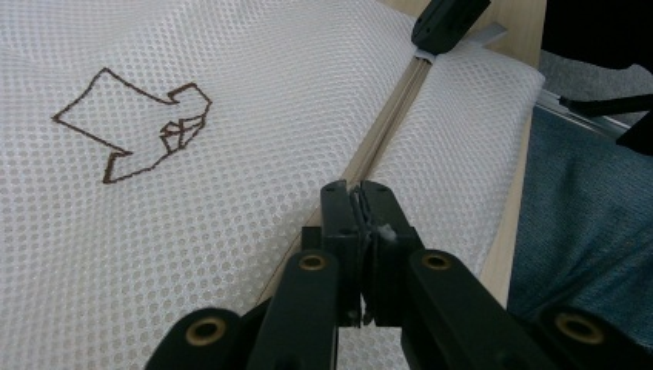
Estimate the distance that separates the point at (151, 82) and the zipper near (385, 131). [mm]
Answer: 120 mm
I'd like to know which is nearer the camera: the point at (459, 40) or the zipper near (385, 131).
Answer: the zipper near (385, 131)
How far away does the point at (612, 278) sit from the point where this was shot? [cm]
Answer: 22.5 cm
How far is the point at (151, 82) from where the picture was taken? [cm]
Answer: 16.4 cm
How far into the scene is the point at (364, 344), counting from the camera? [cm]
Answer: 11.0 cm
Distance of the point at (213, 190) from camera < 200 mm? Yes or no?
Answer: yes
